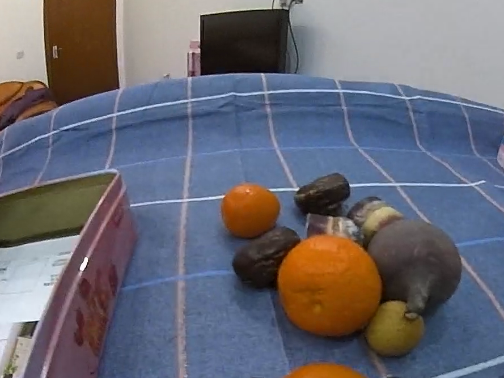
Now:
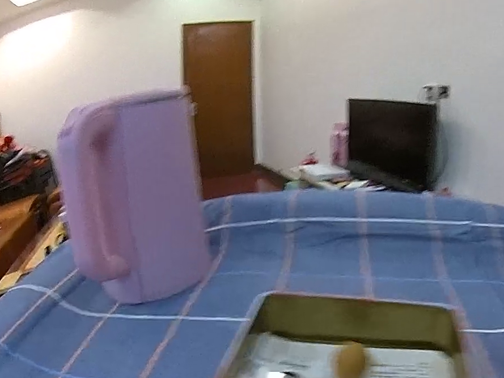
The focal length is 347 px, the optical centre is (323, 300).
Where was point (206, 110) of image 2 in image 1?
[69, 50]
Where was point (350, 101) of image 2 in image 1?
[202, 17]
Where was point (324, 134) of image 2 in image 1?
[181, 54]
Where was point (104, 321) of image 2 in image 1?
out of view
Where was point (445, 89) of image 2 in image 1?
out of view
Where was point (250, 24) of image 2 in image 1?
out of view
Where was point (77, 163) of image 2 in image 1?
out of view
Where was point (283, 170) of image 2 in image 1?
hidden
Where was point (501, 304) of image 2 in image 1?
[247, 169]
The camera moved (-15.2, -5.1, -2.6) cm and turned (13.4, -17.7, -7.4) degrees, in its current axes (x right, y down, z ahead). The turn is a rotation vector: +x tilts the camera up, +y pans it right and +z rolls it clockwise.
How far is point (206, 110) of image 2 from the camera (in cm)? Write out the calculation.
In image 1: (69, 50)
Lens distortion: too large to triangulate
Estimated depth ~ 354.8 cm
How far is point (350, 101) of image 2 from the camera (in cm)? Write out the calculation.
In image 1: (202, 17)
Lens distortion: too large to triangulate
Estimated depth ~ 189.2 cm
